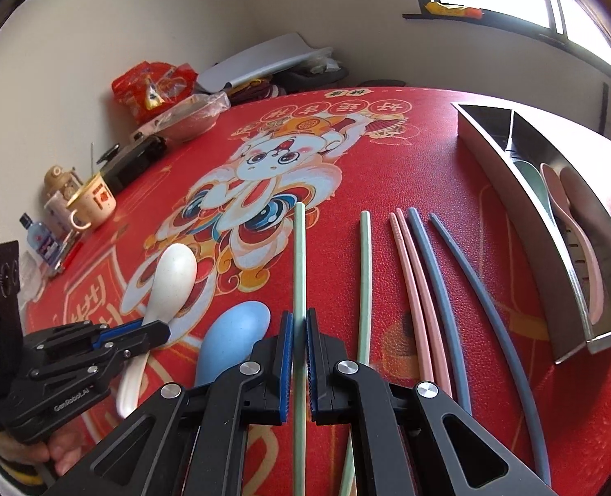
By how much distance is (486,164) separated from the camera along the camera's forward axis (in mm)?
181

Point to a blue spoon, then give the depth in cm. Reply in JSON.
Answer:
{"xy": [233, 330], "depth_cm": 13.7}

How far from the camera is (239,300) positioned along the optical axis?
6.74 inches

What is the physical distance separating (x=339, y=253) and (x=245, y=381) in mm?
121

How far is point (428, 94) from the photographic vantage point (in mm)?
365

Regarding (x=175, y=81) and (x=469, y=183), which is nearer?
(x=469, y=183)

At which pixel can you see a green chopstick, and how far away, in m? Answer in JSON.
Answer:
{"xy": [298, 253], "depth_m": 0.142}

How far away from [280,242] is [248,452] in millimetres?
152

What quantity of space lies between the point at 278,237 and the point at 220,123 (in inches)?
19.30

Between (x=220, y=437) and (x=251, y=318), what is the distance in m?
0.102

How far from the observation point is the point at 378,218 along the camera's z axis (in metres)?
0.188

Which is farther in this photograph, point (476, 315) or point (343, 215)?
point (343, 215)

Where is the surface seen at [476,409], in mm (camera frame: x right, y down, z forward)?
(86, 78, 84)

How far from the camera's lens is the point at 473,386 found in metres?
0.093

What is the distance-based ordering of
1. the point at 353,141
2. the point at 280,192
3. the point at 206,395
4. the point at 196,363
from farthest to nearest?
the point at 353,141 > the point at 280,192 > the point at 196,363 > the point at 206,395

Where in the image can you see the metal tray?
(519, 216)

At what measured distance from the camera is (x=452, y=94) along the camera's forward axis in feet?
1.146

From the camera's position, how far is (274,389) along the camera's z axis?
0.069m

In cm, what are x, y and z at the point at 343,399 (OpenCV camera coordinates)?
(1.2, 4.5, 6.5)

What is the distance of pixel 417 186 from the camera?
0.202 metres
